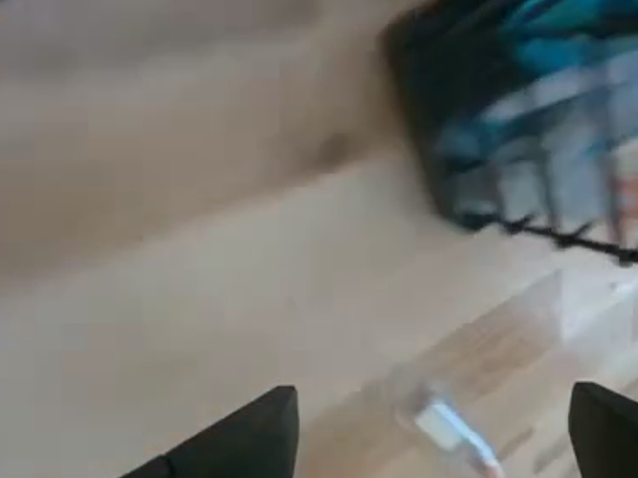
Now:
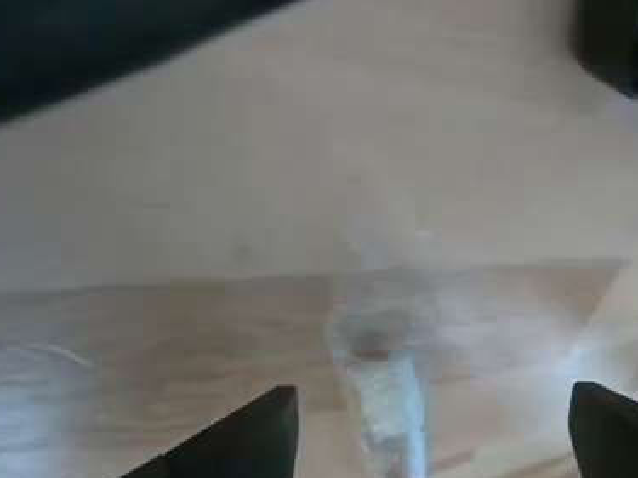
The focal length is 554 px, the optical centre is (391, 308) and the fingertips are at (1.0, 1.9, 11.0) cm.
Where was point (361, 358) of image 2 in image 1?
[412, 413]
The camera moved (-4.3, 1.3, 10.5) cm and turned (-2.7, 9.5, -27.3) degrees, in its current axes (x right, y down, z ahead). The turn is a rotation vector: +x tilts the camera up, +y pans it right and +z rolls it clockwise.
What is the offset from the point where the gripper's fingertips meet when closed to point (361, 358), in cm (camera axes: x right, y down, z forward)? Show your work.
In image 1: (412, 413)
Lens distortion: small
Corrected for the turn = (412, 413) rotated by (2.7, -9.5, 27.3) degrees = (278, 365)
Shift in x = 278 - 361 = -83 px
Pixels from centre = 278 - 391 = -113 px
Depth = (focal length * move right - pixels from centre * move ahead) / shift = (554 * (-4.3) - (-113) * 10.5) / (-83) = (-2382.2 - (-1186.5)) / (-83) = -1195.7 / (-83) = 14.4 cm
Right of the camera = (x - centre x) * depth / focal length = (361 - 391) * 14.4 / 554 = -0.8 cm
Down from the camera = (y - centre y) * depth / focal length = (358 - 308) * 14.4 / 554 = 1.3 cm
Offset = (right, down, depth) - fingertips = (-0.8, 1.3, 14.4) - (1.0, 1.9, 11.0) = (-1.8, -0.6, 3.4) cm
Would closing now pinch that exact spot? no
